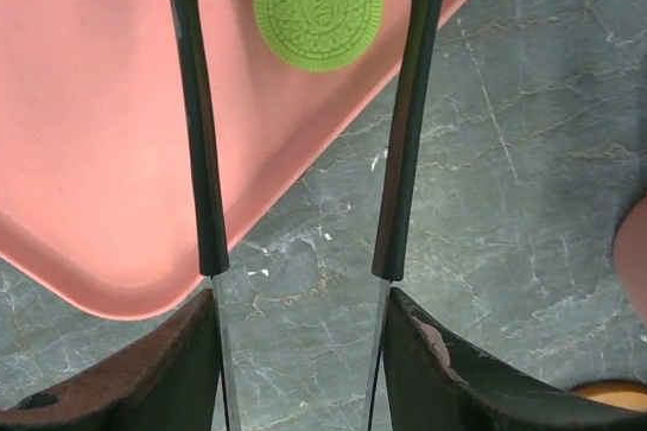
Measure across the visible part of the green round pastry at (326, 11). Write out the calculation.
Physical size ≈ 4.3 cm
Opposite edges: (254, 11), (381, 11)
Size in the image = 381 - 254 = 127 px
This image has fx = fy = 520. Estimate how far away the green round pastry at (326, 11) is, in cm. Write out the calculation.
Distance = focal length · physical size / size in the image = 520 · 4.3 / 127 = 17.6 cm
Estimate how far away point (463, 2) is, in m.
0.185
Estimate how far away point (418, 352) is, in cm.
9.9
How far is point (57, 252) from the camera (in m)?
0.212
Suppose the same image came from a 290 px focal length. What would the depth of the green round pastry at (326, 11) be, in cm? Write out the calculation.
Distance = focal length · physical size / size in the image = 290 · 4.3 / 127 = 9.8 cm
